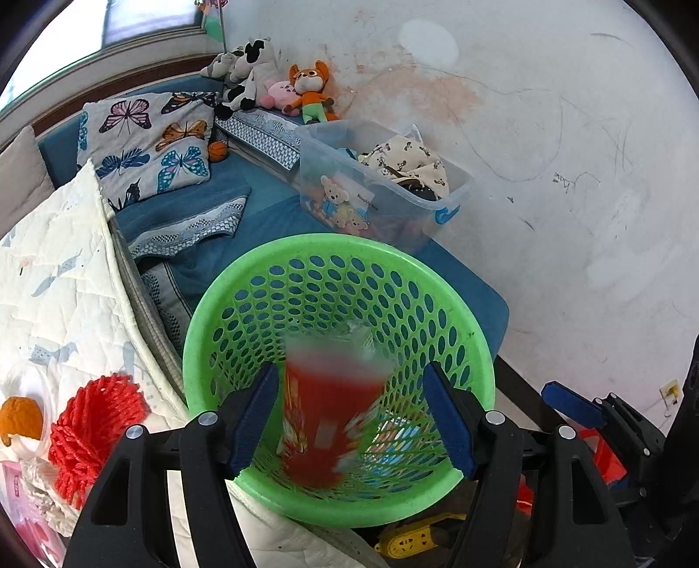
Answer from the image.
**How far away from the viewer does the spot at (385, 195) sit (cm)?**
55.3 cm or so.

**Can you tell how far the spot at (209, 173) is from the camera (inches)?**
The camera is 31.3 in from the spot at (209, 173).

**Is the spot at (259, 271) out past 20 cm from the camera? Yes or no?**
yes

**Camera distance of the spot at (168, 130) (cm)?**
Looks like 68.2 cm.

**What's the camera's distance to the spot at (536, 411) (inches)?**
It's 34.2 in away.

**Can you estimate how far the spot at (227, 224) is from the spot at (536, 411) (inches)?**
Best guess: 52.5 in.

